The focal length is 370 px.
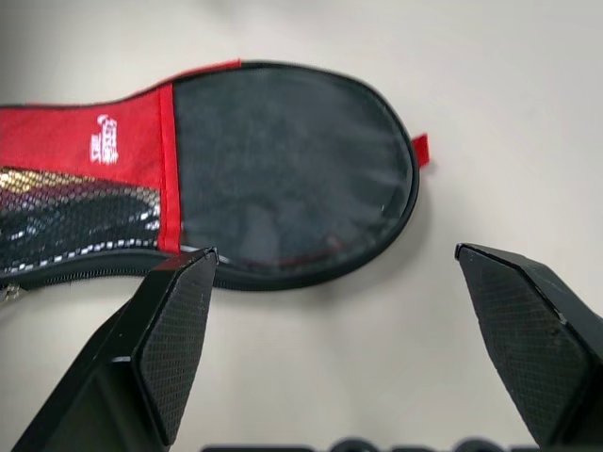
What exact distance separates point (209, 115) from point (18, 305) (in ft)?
0.530

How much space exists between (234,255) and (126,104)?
132 mm

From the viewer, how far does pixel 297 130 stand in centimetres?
25.6

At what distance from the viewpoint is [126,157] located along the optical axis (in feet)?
0.763

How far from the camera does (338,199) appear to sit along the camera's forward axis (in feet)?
0.776

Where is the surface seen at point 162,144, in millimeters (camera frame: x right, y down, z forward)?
(-87, -52, 240)

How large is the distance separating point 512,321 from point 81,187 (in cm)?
22.8

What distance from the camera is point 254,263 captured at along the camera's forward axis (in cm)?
21.4

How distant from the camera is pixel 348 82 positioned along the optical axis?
10.49 inches

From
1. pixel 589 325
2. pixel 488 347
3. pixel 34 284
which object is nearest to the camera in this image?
pixel 589 325

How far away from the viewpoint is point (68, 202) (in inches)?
8.44

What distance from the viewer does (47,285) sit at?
207 millimetres

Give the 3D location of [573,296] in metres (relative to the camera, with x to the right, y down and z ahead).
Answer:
(0.052, 0.013, 0.069)

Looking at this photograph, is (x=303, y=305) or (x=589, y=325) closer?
(x=589, y=325)

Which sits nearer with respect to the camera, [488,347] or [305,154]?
[488,347]

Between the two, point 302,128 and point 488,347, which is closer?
point 488,347

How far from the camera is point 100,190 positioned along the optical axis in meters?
0.221

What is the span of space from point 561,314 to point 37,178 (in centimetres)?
25.7

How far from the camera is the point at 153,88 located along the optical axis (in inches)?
10.22

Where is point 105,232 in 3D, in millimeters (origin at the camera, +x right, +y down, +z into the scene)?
(-109, 4, 210)

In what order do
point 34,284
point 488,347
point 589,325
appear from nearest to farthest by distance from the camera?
point 589,325 → point 488,347 → point 34,284

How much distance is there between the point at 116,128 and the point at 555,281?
0.249 m

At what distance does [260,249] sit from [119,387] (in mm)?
161
